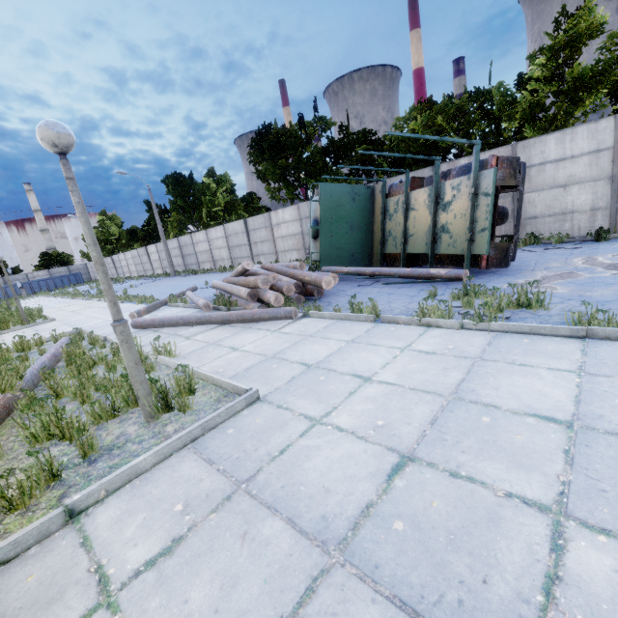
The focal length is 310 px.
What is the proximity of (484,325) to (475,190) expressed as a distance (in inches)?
181

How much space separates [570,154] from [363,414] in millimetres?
12839

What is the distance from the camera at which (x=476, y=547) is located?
5.94 ft

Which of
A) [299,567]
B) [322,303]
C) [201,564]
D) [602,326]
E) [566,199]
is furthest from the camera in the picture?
[566,199]

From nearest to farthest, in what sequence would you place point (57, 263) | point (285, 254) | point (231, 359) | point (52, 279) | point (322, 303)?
1. point (231, 359)
2. point (322, 303)
3. point (285, 254)
4. point (52, 279)
5. point (57, 263)

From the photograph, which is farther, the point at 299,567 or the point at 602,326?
the point at 602,326

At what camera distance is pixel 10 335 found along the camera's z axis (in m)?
12.9

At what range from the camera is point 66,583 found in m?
2.04

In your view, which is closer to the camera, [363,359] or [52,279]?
[363,359]

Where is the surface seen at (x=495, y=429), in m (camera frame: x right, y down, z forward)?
(1.64, 1.05, 2.71)

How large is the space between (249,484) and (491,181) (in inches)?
318

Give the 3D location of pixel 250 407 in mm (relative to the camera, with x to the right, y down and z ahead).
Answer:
(-723, 1212, 3822)

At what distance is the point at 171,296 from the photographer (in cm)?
1370

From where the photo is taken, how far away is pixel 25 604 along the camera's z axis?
1.96 metres

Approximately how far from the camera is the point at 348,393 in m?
3.72

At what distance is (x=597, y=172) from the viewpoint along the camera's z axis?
10289 mm

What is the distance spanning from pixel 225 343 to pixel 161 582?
4.78 m

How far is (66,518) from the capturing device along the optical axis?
8.25ft

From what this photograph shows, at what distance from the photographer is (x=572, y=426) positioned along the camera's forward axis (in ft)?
8.48

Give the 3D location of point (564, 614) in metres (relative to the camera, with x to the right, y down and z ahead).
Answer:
(1.21, 1.45, 1.46)

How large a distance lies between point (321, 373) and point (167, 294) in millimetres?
14931

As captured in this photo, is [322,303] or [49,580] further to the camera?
[322,303]

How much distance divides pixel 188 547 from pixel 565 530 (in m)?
2.39
